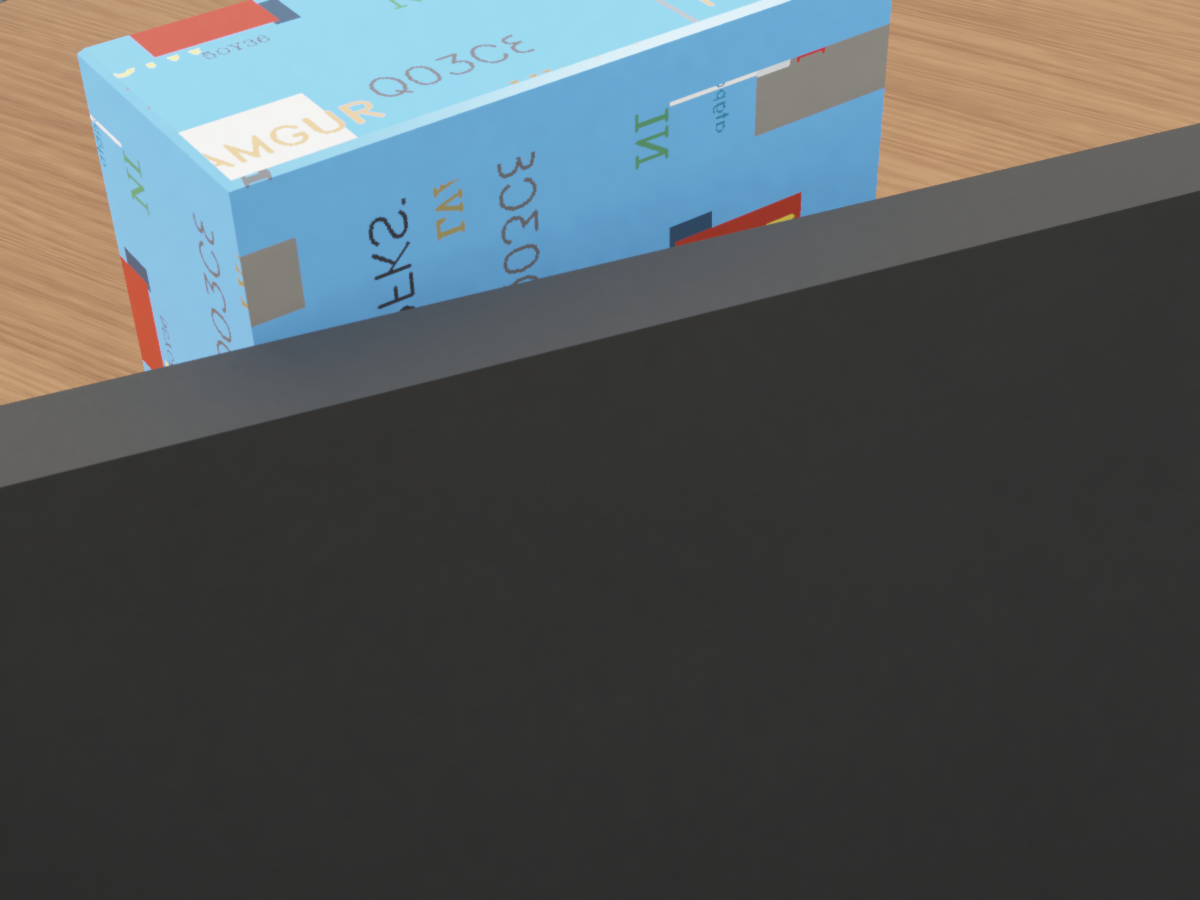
Looking through the camera, the point at column 568, row 162 is about two hundred seventeen millimetres away.
Of the point at column 756, row 218 and the point at column 251, row 681, the one sitting further away is the point at column 756, row 218.
The estimated distance from the point at column 1162, row 487 to the point at column 810, row 611 is fifty-two millimetres.
The camera sees the point at column 1162, row 487 at a depth of two hundred forty-nine millimetres.
